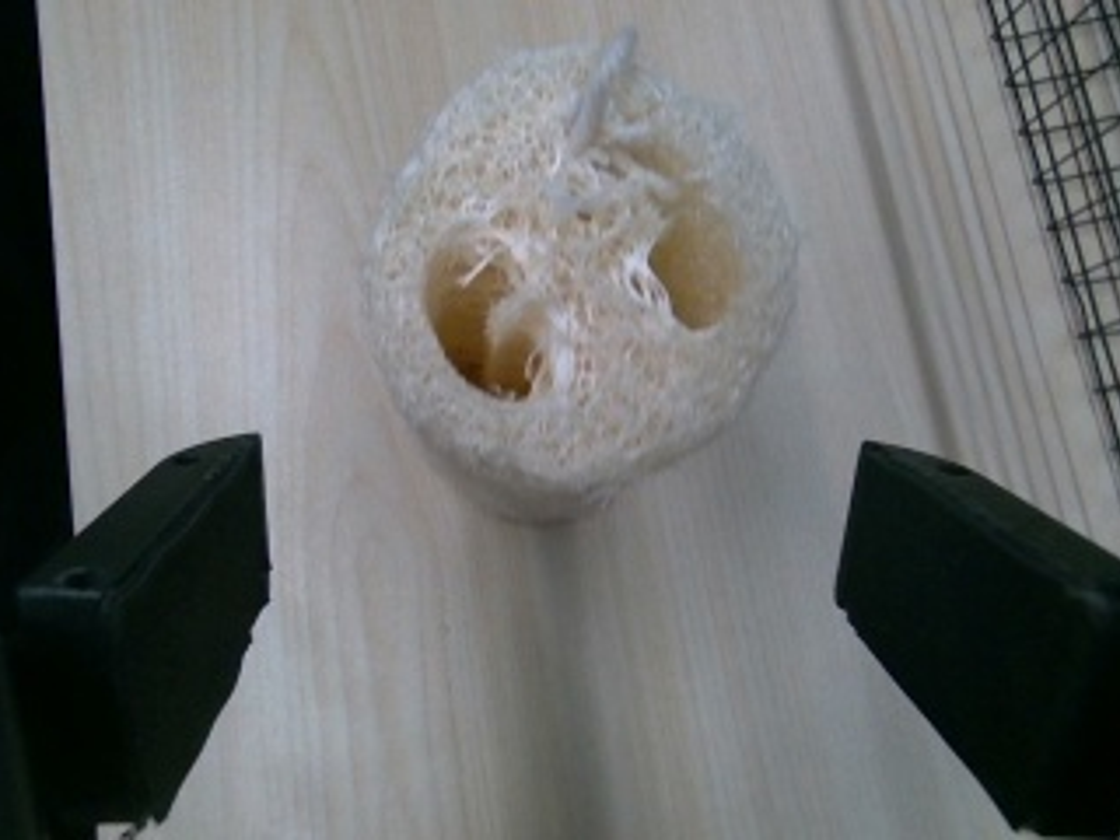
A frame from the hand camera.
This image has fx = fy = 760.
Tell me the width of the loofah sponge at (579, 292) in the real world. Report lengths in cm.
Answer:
5.9 centimeters
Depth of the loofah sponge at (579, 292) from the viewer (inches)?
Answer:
4.2 inches
